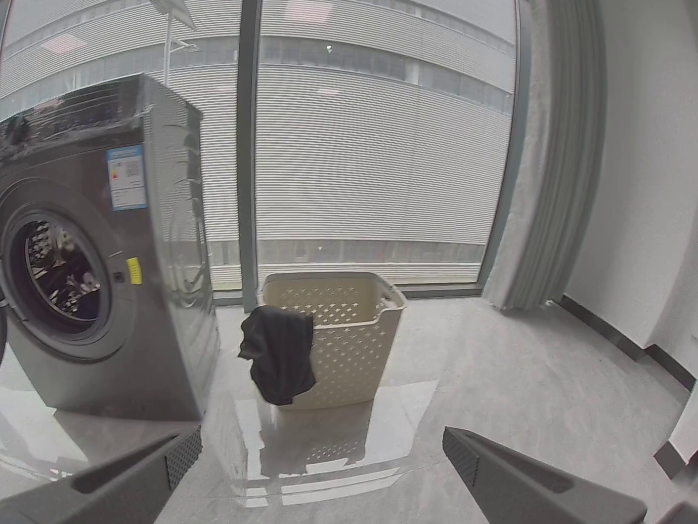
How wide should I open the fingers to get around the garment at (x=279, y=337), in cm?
15.8 cm

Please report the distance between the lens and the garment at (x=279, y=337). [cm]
57.4 cm

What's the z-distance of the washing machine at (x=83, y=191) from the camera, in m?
0.366 m

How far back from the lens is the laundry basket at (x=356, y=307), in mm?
892 mm

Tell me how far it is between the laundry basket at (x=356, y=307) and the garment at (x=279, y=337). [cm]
39.1 cm

